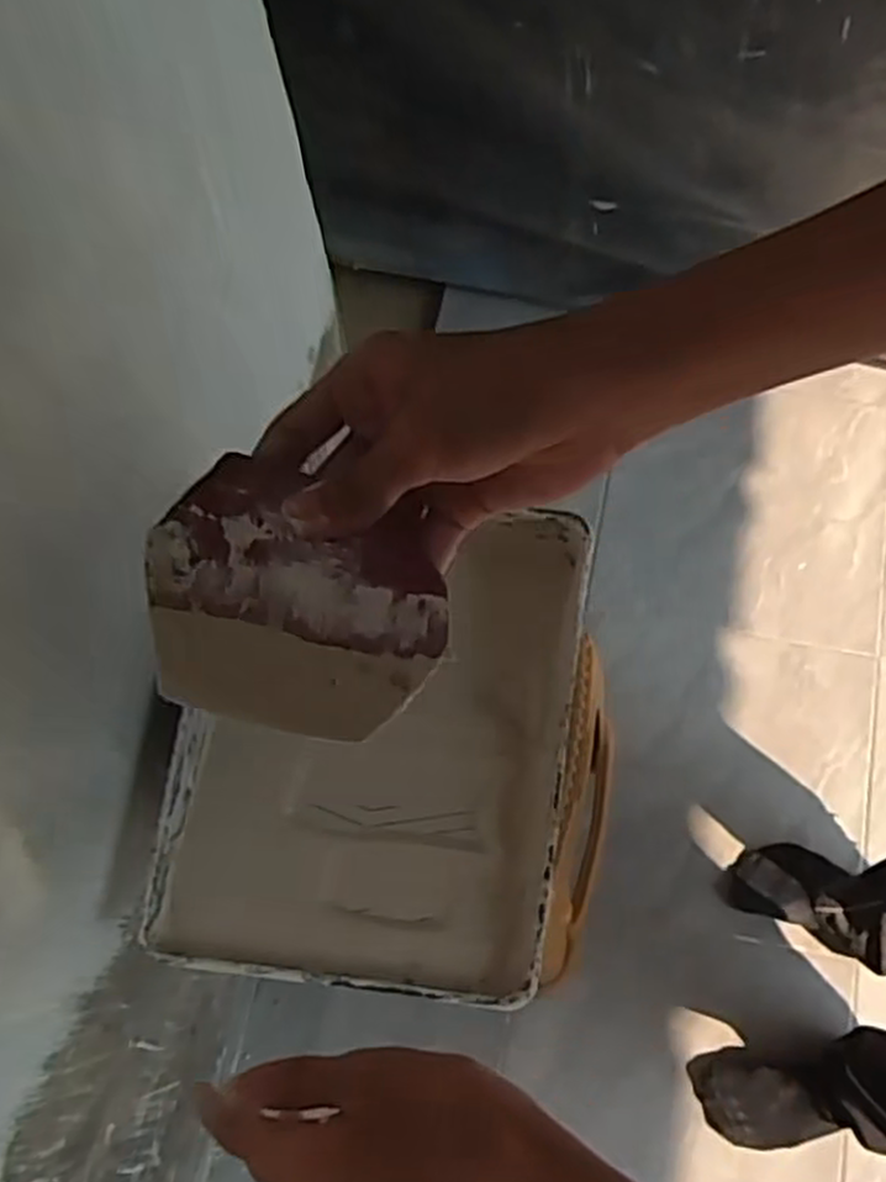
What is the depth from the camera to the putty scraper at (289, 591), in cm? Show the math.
Edges: (147, 597), (448, 597)
Actual size parallel to the image plane ~ 10.1 cm
Size in the image = 448 - 147 = 301 px
Focal length ~ 890 px
Depth = focal length * actual size / size in the image = 890 * 10.1 / 301 = 29.9 cm
